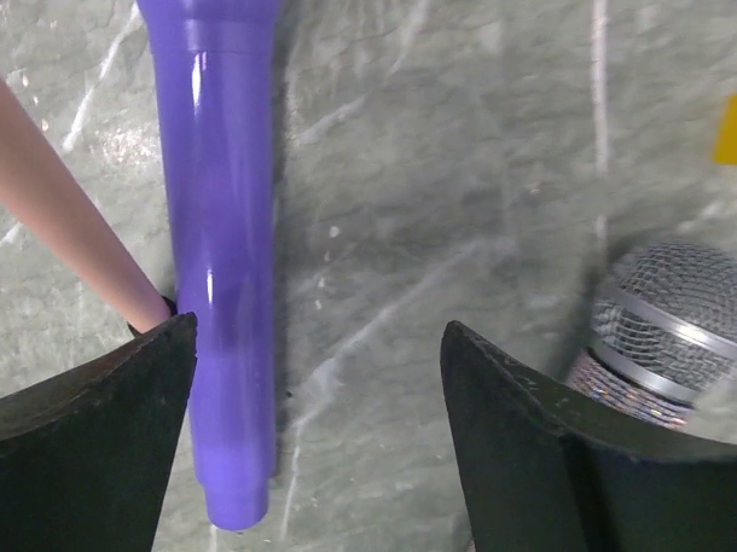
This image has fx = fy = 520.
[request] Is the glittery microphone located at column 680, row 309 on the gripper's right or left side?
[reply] right
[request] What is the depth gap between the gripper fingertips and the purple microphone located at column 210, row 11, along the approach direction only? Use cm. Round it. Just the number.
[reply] 6
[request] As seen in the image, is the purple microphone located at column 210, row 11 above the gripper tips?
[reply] yes
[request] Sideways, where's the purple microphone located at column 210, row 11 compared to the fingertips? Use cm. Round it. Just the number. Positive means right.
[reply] -3
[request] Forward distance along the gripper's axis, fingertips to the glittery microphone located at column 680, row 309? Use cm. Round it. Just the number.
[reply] 1
